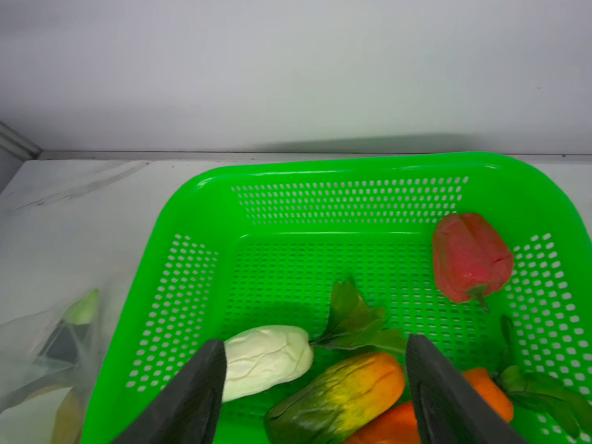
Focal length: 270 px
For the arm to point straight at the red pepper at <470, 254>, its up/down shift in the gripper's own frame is 6.6 cm down.
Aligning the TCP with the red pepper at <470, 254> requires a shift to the right.
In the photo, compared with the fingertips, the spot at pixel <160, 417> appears lower.
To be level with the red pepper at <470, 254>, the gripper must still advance 13.2 cm.
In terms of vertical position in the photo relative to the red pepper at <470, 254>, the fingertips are further down.
